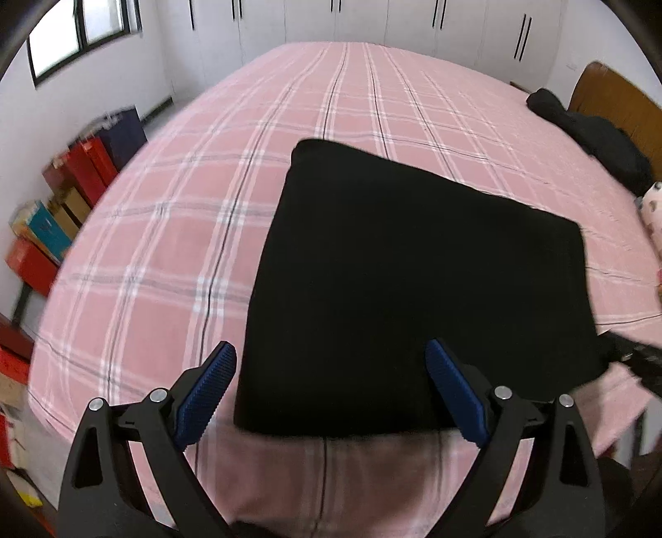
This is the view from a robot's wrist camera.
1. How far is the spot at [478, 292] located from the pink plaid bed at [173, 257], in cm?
~26.2 cm
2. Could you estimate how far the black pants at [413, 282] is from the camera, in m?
~0.192 m
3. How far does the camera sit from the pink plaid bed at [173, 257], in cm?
~19.0 cm
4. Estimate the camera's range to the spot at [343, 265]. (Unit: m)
~0.197 m
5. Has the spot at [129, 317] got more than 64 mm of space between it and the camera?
yes
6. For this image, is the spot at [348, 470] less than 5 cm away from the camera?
no
